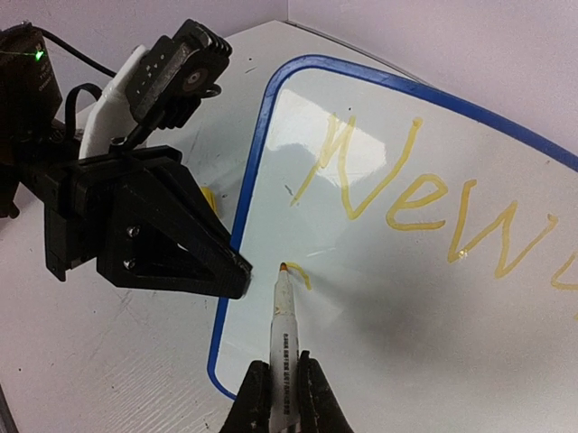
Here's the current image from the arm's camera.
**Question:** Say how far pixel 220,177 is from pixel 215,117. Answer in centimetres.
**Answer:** About 11.2 cm.

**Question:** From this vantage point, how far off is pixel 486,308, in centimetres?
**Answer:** 10.9 cm.

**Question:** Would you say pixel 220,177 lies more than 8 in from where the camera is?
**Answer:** Yep.

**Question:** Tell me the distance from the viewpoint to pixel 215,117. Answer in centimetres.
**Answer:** Approximately 40.2 cm.

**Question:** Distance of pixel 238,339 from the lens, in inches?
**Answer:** 6.7 in from the camera.

